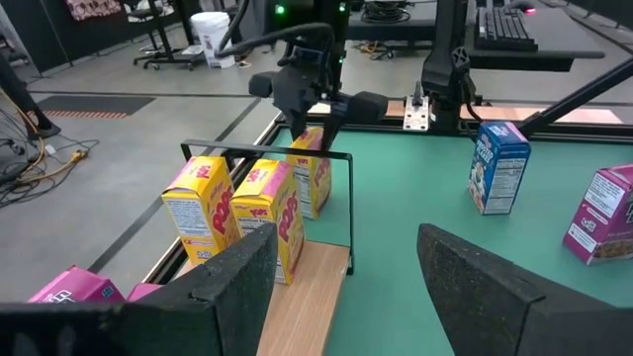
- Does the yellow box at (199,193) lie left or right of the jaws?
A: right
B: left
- B
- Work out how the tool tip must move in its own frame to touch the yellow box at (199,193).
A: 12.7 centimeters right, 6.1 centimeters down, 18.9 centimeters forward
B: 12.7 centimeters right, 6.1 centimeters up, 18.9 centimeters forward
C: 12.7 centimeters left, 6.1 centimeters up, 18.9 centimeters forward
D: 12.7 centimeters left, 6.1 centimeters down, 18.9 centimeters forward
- D
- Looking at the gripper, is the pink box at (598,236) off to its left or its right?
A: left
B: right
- B
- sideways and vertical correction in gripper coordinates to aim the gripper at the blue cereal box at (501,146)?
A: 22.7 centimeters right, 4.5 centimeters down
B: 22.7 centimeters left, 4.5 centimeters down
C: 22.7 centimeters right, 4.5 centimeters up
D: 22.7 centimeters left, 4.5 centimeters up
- A
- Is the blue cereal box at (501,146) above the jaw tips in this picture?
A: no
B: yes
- B
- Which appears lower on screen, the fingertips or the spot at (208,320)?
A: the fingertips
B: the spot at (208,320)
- B
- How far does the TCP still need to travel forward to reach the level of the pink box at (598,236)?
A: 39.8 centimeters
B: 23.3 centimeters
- B
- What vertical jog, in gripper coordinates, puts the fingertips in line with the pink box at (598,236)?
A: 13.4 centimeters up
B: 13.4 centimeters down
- B
